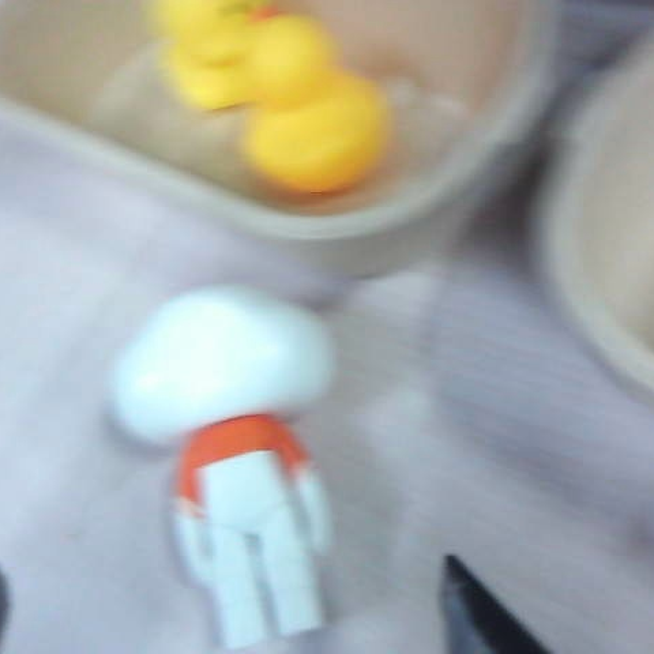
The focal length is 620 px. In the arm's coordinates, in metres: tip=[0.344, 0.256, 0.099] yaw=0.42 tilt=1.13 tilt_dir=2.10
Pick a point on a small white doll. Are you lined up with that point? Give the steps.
Small white doll: pixel (230, 360)
Spot straight below the gripper: (310, 624)
Offset right in the picture ≈ -0.012 m
Offset up in the picture ≈ 0.054 m
Picture right, in the arm's axes = (cos(yaw), sin(yaw)) = (cos(0.42), sin(0.42)) = (0.913, 0.408)
Picture up, in the arm's axes = (-sin(yaw), cos(yaw)) = (-0.408, 0.913)
Move = offset right * picture right + offset up * picture up = -0.012 * (0.913, 0.408) + 0.054 * (-0.408, 0.913) = (-0.033, 0.044) m
Goal = tip + move = (0.344, 0.256) + (-0.033, 0.044) = (0.311, 0.300) m
Length of the move = sqrt((-0.033)^2 + 0.044^2) = 0.055 m
Lined up (within 0.02 m)? 0.055 >= 0.02, so no
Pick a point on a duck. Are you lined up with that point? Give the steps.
Duck: pixel (315, 135)
Spot straight below the gripper: (310, 624)
Offset right in the picture ≈ 0.008 m
Offset up in the picture ≈ 0.132 m
Picture right, in the arm's axes = (cos(yaw), sin(yaw)) = (cos(0.42), sin(0.42)) = (0.913, 0.408)
Picture up, in the arm's axes = (-sin(yaw), cos(yaw)) = (-0.408, 0.913)
Move = offset right * picture right + offset up * picture up = 0.008 * (0.913, 0.408) + 0.132 * (-0.408, 0.913) = (-0.047, 0.124) m
Goal = tip + move = (0.344, 0.256) + (-0.047, 0.124) = (0.297, 0.380) m
Length of the move = sqrt((-0.047)^2 + 0.124^2) = 0.133 m
Lined up (within 0.02 m)? 0.133 >= 0.02, so no
